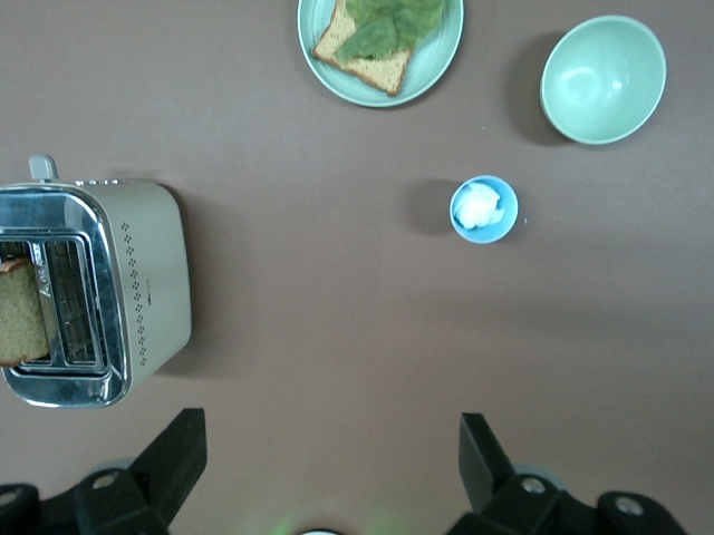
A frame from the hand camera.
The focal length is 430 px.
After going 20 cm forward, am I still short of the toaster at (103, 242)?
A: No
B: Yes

B

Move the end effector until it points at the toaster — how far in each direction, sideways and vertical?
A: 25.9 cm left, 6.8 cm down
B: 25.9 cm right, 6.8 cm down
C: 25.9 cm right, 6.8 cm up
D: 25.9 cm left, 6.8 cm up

D

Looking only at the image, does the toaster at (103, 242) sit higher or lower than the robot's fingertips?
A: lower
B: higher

B

